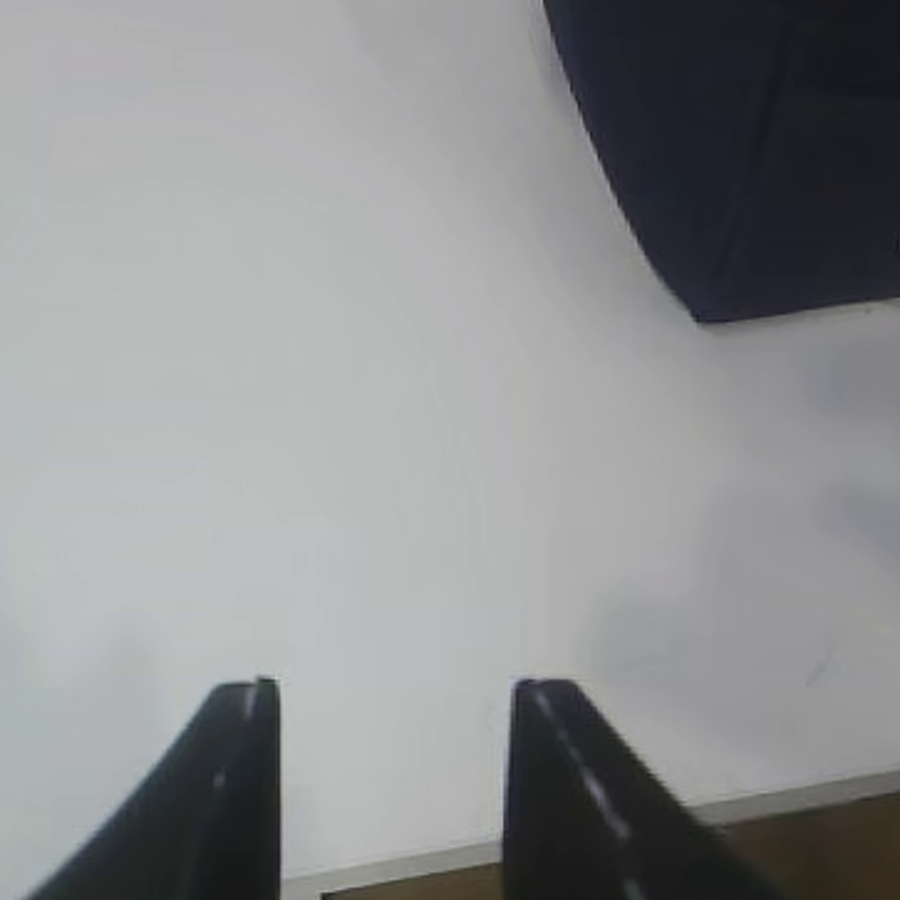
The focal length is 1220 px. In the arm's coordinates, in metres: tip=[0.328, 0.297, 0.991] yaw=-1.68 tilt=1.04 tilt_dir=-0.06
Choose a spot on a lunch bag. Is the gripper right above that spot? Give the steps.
Lunch bag: pixel (816, 90)
Where the gripper would land: below the picture
Error right in the picture ≈ 0.111 m
Error up in the picture ≈ 0.237 m
Picture right, in the arm's axes = (cos(yaw), sin(yaw)) = (cos(-1.68), sin(-1.68)) = (-0.109, -0.994)
Picture up, in the arm's axes = (-sin(yaw), cos(yaw)) = (0.994, -0.109)
Move = error right × picture right + error up × picture up = 0.111 × (-0.109, -0.994) + 0.237 × (0.994, -0.109) = (0.223, -0.136) m
Target = tip + move = (0.328, 0.297) + (0.223, -0.136) = (0.551, 0.161) m
Distance to move = √(0.223² + (-0.136)²) = 0.261 m
Lined up (within 0.02 m)? 0.261 ≥ 0.02, so no
